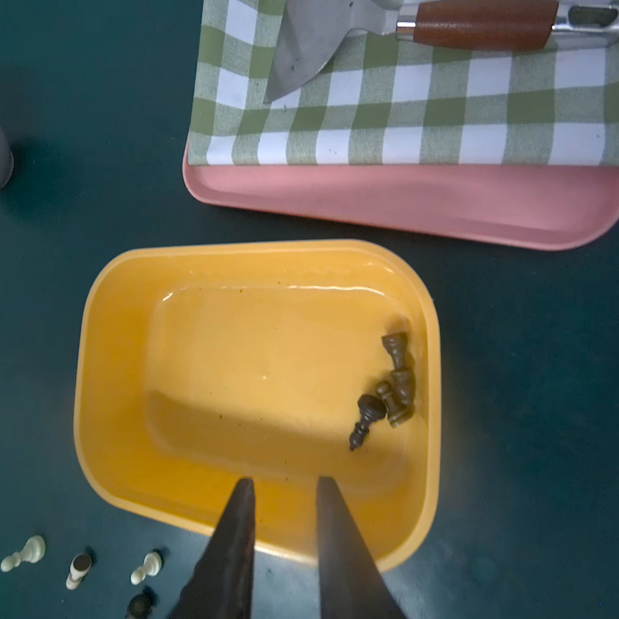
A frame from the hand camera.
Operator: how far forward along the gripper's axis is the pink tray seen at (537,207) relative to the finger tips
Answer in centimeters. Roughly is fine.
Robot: It's 16 cm.
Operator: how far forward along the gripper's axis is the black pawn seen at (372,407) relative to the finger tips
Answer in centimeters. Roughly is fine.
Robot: It's 12 cm.
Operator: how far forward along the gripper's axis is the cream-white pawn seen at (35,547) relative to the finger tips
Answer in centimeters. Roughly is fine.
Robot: It's 14 cm.
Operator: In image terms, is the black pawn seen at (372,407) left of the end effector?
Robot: no
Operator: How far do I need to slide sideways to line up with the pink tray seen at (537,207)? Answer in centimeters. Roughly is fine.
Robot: 16 cm to the right to line up with the pink tray seen at (537,207).
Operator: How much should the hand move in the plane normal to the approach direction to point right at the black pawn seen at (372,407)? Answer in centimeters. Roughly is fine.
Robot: Aligning the claw with the black pawn seen at (372,407) in the end effector's frame takes 6 cm to the right and 7 cm down.
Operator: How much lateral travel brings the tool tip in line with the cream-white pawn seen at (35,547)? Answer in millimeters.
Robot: About 235 mm to the left, I think.
